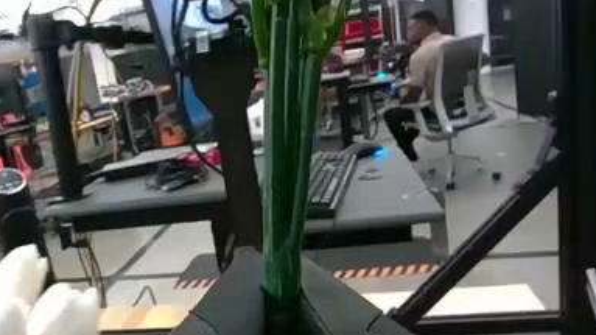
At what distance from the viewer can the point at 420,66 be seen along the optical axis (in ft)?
12.119

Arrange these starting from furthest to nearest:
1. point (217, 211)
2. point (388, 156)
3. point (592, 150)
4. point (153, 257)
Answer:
point (153, 257) → point (388, 156) → point (217, 211) → point (592, 150)

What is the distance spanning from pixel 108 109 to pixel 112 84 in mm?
268

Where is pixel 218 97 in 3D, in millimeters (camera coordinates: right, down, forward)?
(-89, -77, 553)

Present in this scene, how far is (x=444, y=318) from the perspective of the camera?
2.193 feet

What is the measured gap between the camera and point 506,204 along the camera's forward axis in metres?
0.569

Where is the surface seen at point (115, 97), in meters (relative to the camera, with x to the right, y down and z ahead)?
(-1.819, -0.701, 4.853)

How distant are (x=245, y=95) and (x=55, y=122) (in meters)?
0.634

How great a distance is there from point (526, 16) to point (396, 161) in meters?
4.643

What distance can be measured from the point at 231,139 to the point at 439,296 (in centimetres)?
29.6

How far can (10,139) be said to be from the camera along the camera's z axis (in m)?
3.712

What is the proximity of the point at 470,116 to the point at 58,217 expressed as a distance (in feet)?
11.160

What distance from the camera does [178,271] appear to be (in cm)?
305.2

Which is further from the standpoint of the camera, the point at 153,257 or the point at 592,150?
the point at 153,257

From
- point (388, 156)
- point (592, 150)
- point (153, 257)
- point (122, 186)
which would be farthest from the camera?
point (153, 257)

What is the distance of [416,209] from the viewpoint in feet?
3.146

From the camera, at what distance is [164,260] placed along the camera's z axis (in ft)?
10.597

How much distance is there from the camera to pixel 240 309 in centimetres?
7.5

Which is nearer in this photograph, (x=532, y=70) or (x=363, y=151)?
(x=363, y=151)

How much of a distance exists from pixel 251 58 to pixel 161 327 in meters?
0.426

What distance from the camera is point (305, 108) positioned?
3.33 inches

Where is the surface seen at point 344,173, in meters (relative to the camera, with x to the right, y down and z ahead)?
(0.101, 0.015, 1.172)

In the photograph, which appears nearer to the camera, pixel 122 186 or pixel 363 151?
pixel 122 186
